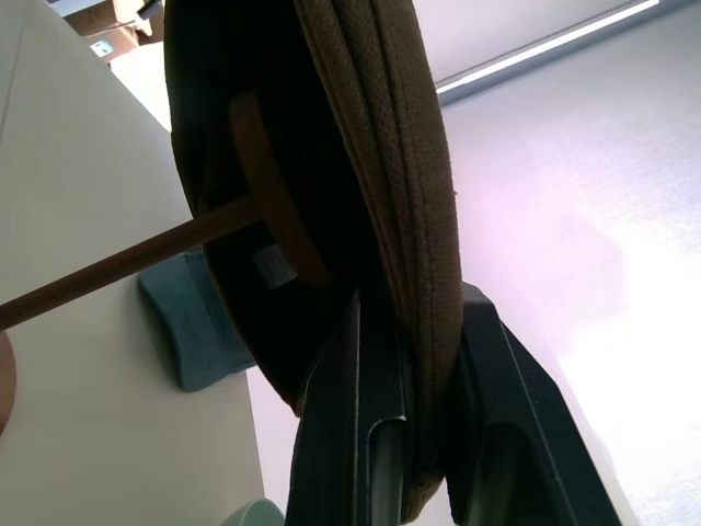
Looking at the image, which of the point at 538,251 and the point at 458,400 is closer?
the point at 458,400

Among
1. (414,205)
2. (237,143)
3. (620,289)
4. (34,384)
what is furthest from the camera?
(620,289)

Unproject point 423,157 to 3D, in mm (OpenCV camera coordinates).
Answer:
(11, -15, 62)

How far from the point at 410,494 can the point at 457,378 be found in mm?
19

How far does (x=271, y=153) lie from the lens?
0.372 feet

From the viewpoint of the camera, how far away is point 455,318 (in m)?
0.064

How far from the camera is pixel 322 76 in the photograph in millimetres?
63

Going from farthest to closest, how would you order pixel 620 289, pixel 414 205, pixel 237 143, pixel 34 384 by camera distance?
pixel 620 289, pixel 34 384, pixel 237 143, pixel 414 205

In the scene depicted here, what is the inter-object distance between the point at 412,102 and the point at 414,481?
57 mm

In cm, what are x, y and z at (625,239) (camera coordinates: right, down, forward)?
(44.6, -3.6, 68.1)

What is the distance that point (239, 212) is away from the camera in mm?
137

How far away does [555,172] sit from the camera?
0.760m

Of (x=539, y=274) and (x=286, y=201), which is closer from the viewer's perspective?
(x=286, y=201)

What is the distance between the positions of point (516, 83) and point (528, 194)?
24.2cm

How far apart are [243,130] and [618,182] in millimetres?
783

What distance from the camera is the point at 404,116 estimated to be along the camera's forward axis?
62 millimetres

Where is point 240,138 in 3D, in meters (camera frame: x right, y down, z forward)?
(-0.029, -0.033, 0.116)

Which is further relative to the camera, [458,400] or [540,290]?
[540,290]

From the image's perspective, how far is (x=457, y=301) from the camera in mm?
64

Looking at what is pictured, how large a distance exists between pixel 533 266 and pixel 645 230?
0.579ft

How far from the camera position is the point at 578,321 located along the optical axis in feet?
2.157

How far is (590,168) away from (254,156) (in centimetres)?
78.2

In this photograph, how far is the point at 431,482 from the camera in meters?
0.067
